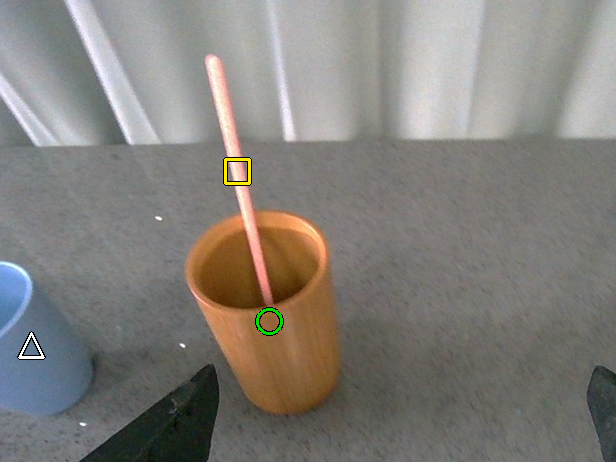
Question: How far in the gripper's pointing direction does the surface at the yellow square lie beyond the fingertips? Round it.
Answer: Approximately 18 cm

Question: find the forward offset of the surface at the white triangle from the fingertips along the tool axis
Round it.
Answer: Approximately 14 cm

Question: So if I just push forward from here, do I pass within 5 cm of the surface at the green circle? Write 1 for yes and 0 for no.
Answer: 0

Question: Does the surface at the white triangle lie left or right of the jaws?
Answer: Left

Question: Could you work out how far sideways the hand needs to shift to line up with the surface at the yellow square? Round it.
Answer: Left by 8 cm

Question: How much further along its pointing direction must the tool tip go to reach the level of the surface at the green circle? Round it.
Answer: Approximately 12 cm

